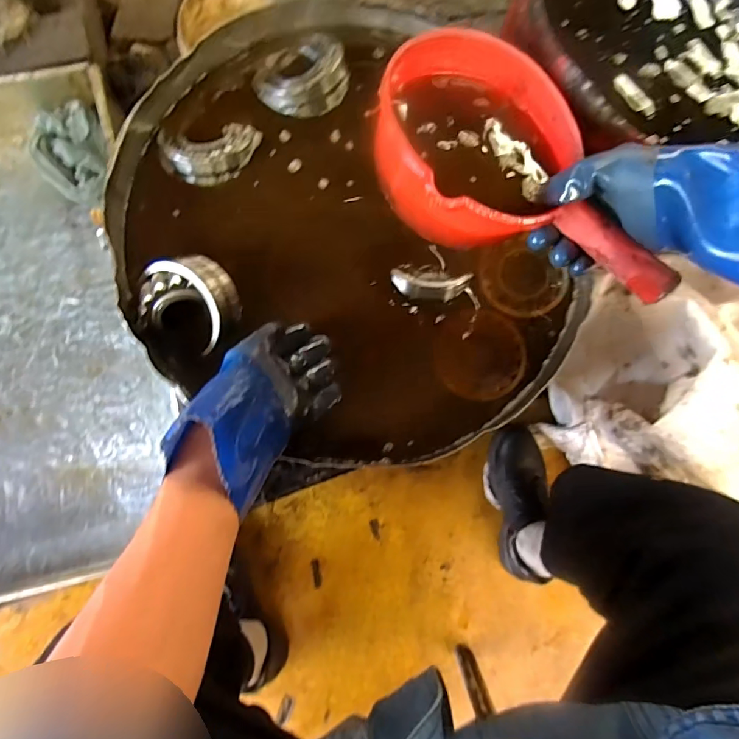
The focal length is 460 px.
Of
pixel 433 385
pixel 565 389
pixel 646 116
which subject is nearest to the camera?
pixel 433 385

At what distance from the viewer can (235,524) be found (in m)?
0.366

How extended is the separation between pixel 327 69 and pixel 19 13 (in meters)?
0.672

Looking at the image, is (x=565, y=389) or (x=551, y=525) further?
(x=565, y=389)

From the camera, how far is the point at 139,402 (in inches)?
28.99

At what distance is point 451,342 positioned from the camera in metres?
0.563

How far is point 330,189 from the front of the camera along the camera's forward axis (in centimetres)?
57.7

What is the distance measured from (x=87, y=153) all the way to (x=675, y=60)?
0.951 metres

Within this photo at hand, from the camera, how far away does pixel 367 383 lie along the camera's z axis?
550 mm

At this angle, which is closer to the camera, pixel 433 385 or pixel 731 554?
pixel 731 554

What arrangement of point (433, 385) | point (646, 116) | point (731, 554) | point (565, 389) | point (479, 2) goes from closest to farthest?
1. point (731, 554)
2. point (433, 385)
3. point (646, 116)
4. point (565, 389)
5. point (479, 2)

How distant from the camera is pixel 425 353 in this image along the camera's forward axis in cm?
55.9

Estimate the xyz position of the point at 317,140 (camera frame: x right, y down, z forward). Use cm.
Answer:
(-6.8, -29.9, 59.4)

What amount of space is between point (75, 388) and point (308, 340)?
45.4 cm

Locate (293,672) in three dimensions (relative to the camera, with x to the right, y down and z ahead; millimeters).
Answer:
(-136, 544, 819)

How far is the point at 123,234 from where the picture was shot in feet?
1.802

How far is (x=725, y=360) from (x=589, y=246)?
0.351 metres

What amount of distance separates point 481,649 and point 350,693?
0.250 m

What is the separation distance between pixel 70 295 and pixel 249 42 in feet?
1.575

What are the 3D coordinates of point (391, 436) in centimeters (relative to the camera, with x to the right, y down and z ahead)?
(2.6, 7.9, 54.1)

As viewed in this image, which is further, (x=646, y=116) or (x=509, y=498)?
(x=509, y=498)

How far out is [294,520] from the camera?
2.804 ft

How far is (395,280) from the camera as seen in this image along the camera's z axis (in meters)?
0.571
